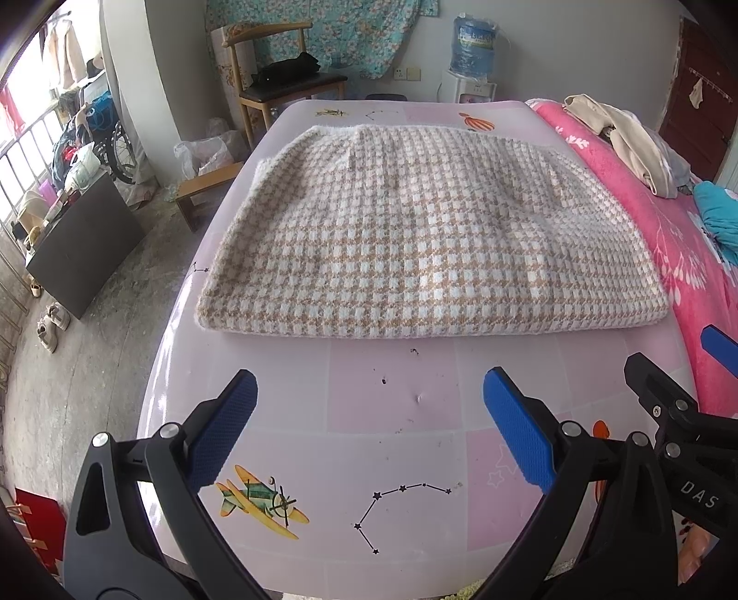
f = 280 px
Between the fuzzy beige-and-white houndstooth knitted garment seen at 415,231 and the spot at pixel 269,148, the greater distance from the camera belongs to the spot at pixel 269,148.
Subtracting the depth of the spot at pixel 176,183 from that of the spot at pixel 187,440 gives -116.4 cm.
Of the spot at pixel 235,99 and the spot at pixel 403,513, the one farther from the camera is the spot at pixel 235,99.
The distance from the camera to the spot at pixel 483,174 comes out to 25.3 cm.
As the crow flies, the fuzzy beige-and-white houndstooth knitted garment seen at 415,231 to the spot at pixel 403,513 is 22.0 cm.
